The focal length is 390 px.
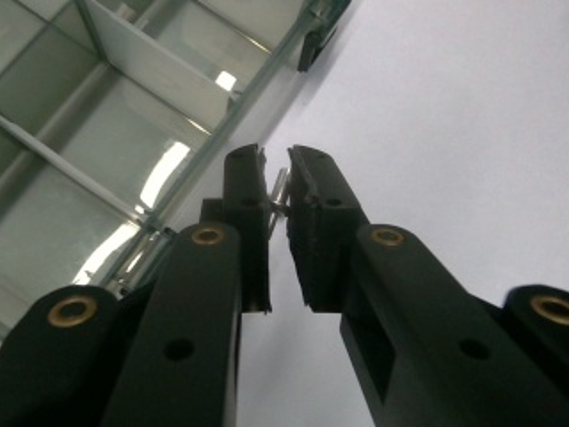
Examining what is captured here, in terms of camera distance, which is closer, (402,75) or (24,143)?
(24,143)

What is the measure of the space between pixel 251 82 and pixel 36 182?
0.308ft

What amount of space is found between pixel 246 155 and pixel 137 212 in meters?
0.066

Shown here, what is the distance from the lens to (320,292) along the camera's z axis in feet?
0.300

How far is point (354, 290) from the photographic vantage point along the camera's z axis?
0.282 ft

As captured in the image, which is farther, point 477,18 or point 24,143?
point 477,18

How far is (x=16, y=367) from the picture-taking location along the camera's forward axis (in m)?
0.050

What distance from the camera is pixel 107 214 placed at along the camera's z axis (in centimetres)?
14.9

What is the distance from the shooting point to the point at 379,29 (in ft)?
0.630

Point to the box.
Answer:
(36, 134)

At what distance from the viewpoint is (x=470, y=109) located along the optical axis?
196mm

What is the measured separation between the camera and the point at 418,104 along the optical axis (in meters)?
0.190

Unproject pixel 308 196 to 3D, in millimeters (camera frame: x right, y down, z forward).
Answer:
(5, -4, 90)

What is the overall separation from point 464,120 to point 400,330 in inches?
6.36

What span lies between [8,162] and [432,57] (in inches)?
7.73

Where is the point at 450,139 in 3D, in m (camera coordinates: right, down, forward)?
(0.078, -0.035, 0.190)

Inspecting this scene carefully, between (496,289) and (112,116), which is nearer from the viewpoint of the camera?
(112,116)

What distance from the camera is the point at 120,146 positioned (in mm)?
154
